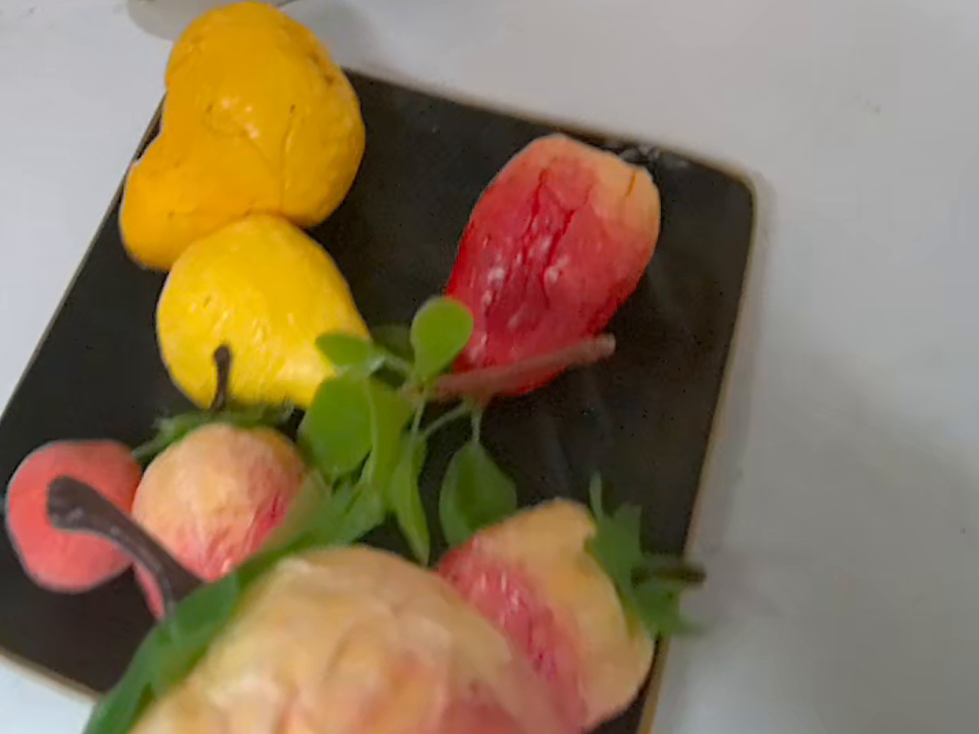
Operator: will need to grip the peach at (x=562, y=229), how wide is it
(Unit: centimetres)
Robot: 4.8cm
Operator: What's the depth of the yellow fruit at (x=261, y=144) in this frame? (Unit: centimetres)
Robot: 26.4cm
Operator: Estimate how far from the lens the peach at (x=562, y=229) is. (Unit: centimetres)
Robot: 25.2cm
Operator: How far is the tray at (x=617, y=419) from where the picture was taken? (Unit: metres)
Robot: 0.268m
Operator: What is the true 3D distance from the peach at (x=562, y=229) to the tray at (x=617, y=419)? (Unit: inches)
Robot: 2.2in
